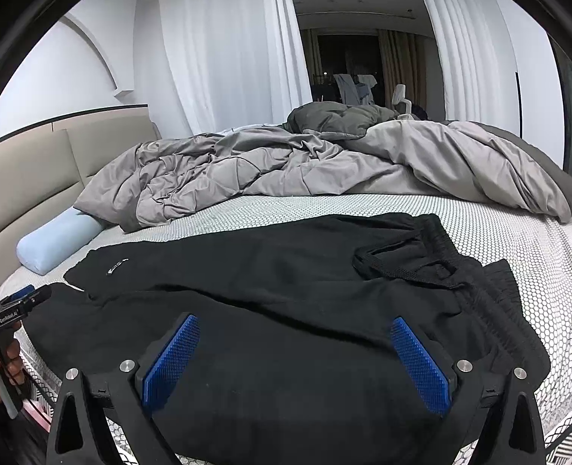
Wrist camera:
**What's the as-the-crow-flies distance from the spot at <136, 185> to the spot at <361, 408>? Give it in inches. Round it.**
40 inches

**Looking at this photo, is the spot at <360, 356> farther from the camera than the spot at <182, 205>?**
no

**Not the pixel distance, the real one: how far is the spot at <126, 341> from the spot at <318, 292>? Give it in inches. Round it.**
10 inches

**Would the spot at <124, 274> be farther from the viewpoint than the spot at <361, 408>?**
yes

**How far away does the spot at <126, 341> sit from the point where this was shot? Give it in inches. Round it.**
9 inches

